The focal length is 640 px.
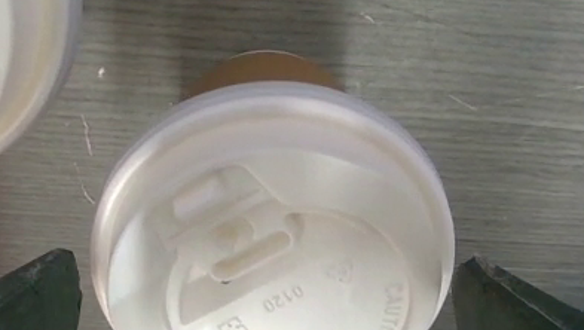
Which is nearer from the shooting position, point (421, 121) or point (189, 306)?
point (189, 306)

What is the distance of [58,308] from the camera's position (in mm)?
132

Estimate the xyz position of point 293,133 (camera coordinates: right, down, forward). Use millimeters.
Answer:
(0, -7, 136)

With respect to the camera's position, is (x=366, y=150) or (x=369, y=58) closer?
(x=366, y=150)

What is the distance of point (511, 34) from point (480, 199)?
0.217 feet

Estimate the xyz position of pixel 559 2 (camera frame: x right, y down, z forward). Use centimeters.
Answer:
(9.2, -5.6, 22.6)

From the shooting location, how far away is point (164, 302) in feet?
0.49

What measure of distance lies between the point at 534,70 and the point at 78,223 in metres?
0.18

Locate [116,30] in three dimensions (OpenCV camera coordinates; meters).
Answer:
(-0.060, -0.046, 0.221)

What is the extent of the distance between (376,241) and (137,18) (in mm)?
124

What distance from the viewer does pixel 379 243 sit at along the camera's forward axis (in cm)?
14.5

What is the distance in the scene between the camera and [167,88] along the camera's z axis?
9.08 inches

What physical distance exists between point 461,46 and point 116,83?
12.3 cm

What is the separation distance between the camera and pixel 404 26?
0.743 feet

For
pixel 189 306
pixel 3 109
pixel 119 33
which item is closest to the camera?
pixel 3 109

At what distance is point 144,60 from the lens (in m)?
0.23

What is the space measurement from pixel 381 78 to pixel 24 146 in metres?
0.13

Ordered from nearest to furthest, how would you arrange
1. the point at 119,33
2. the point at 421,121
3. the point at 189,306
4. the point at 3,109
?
the point at 3,109
the point at 189,306
the point at 119,33
the point at 421,121

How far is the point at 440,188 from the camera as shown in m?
0.15

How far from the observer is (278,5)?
221 mm

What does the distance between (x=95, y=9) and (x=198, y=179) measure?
109mm

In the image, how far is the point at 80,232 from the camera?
25.4cm

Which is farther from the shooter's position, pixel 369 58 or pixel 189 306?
pixel 369 58
